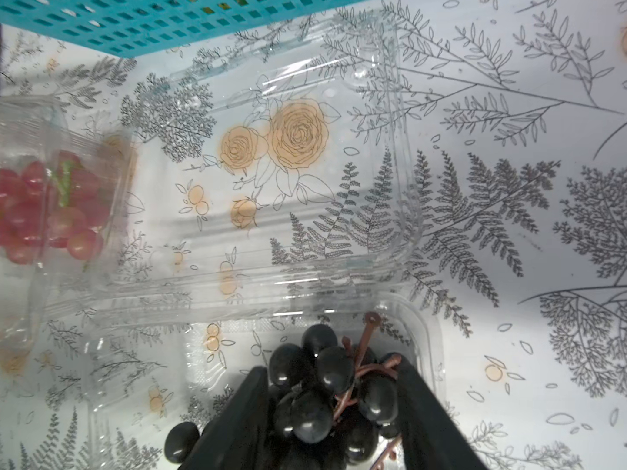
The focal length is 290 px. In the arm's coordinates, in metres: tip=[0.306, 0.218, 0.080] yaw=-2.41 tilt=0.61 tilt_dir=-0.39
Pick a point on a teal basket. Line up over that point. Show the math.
Teal basket: at (125, 4)
Spot straight below the gripper: (358, 338)
Gap right in the picture ≈ -0.124 m
Gap up in the picture ≈ 0.163 m
Picture right, in the arm's axes = (cos(yaw), sin(yaw)) = (cos(-2.41), sin(-2.41)) = (-0.744, -0.668)
Picture up, in the arm's axes = (-sin(yaw), cos(yaw)) = (0.668, -0.744)
Move = gap right * picture right + gap up * picture up = -0.124 * (-0.744, -0.668) + 0.163 * (0.668, -0.744) = (0.201, -0.038) m
Goal = tip + move = (0.306, 0.218) + (0.201, -0.038) = (0.507, 0.180) m
Length of the move = sqrt(0.201^2 + (-0.038)^2) = 0.205 m
Lined up already (within 0.02 m)? 0.205 >= 0.02, so no
